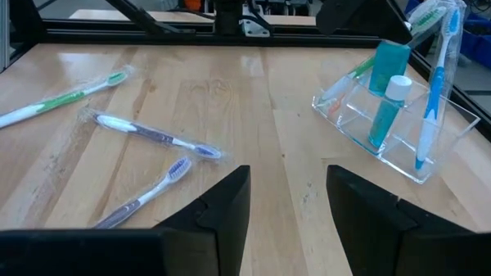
Q: As seen from the camera, a string stretched from the gripper to the teal-blue white-capped tube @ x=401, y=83 would run in which direction, left or right?
A: right
Q: If the teal-blue white-capped tube were moved to the opposite side of the gripper, would it then be to the left of the gripper from the camera's view?
A: yes
